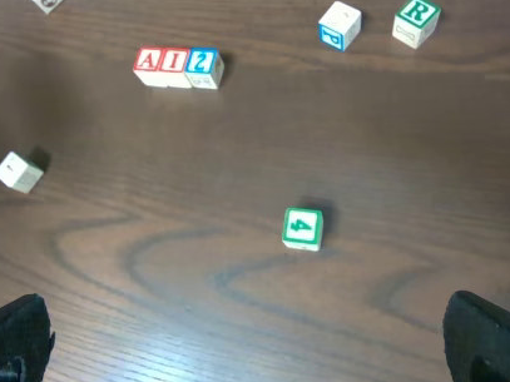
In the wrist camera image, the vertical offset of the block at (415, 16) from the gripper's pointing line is 50 mm up.
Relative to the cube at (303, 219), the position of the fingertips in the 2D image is lower.
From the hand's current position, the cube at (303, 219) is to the right.
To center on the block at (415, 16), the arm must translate right.
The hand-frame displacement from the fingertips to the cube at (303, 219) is 51 mm right, 103 mm down and 222 mm forward.
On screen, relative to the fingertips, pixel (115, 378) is lower.
